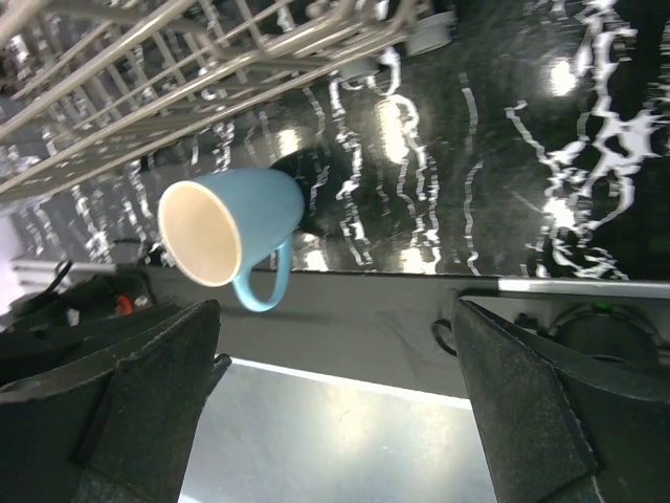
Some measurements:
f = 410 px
To be in the horizontal centre of the wrist-camera image, the light blue mug would need to be nudged to the right.
For the light blue mug at (213, 233) to end up where the handle at (247, 298) is, the camera-frame move is 3.5 cm to the right, 5.2 cm down and 2.5 cm back.
